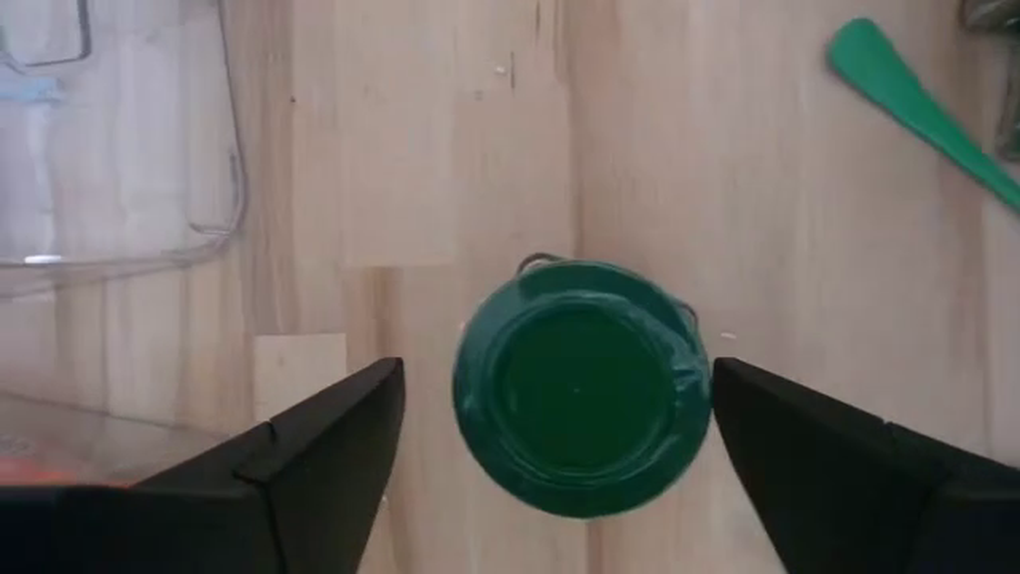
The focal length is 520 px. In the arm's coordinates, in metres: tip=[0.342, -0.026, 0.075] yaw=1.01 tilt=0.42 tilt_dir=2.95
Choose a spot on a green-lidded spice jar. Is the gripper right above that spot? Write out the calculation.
Green-lidded spice jar: pixel (590, 373)
Going straight down, the gripper lands at: (577, 353)
Offset right in the picture ~ 0.007 m
Offset up in the picture ~ 0.004 m
Picture right, in the arm's axes = (cos(yaw), sin(yaw)) = (cos(1.01), sin(1.01)) = (0.532, 0.847)
Picture up, in the arm's axes = (-sin(yaw), cos(yaw)) = (-0.847, 0.532)
Move = offset right * picture right + offset up * picture up = 0.007 * (0.532, 0.847) + 0.004 * (-0.847, 0.532) = (0.000, 0.008) m
Target = tip + move = (0.342, -0.026) + (0.000, 0.008) = (0.342, -0.018) m
Length of the move = sqrt(0.000**2 + 0.008**2) = 0.008 m
Lined up (within 0.02 m)? 0.008 < 0.02, so yes
